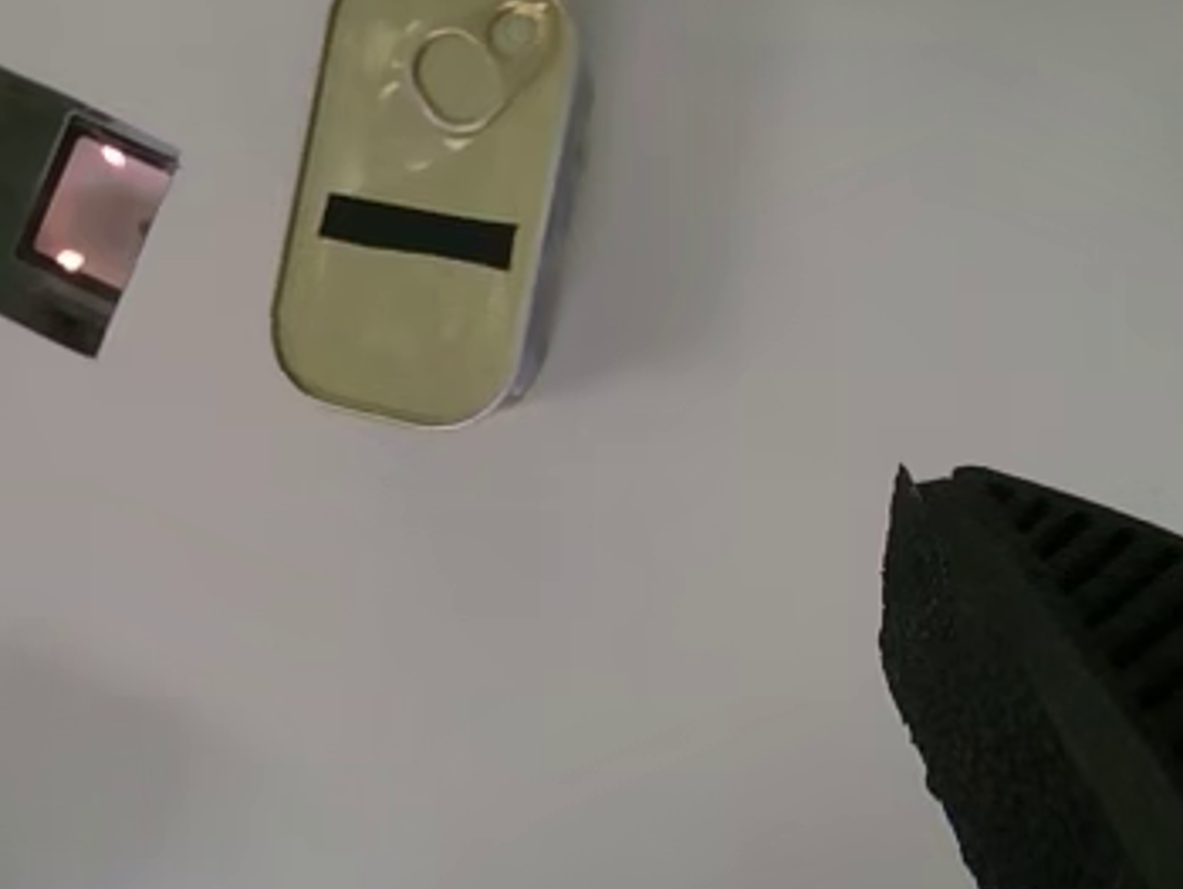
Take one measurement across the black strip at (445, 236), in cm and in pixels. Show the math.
True size: about 4.1 cm
Edges: (327, 215), (513, 249)
Apparent size = sqrt((513 - 327)^2 + (249 - 215)^2) = 189 px
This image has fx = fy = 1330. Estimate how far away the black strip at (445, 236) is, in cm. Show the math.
Distance = focal length * true size / apparent size = 1330 * 4.1 / 189 = 28.9 cm
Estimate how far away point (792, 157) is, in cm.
32.2
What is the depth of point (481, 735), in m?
0.335
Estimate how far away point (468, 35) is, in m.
0.284
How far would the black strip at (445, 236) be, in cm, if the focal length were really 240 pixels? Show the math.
Distance = focal length * true size / apparent size = 240 * 4.1 / 189 = 5.2 cm
